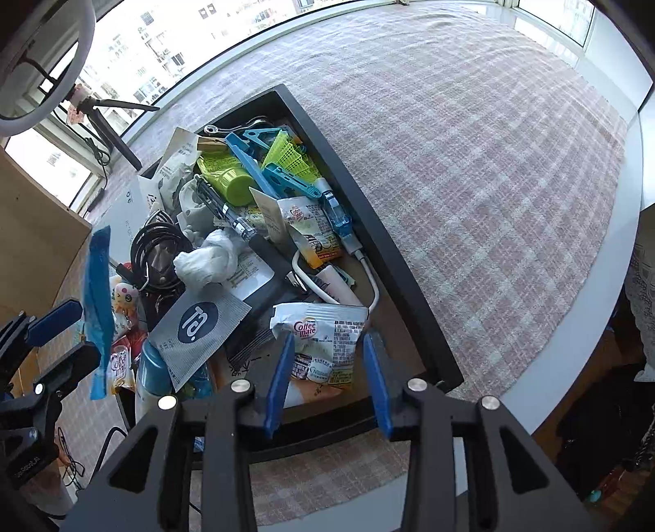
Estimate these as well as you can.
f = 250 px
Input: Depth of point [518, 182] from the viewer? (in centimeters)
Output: 19.2
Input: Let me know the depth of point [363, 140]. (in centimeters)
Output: 23.8
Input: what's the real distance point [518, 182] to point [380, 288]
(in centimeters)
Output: 18.7
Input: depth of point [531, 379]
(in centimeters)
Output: 14.8
